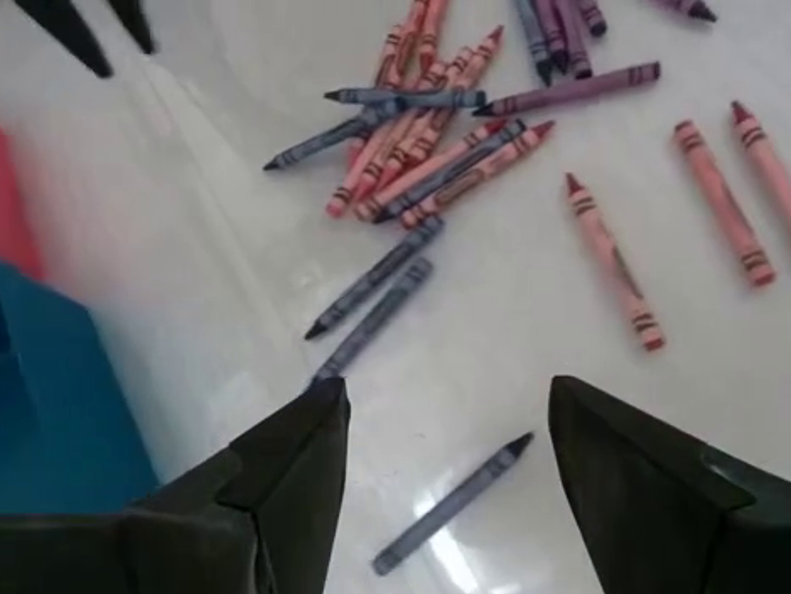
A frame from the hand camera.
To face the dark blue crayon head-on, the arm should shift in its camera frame down.
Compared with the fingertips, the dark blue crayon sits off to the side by 1.5 cm to the right.
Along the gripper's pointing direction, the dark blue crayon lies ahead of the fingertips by 10.8 cm.
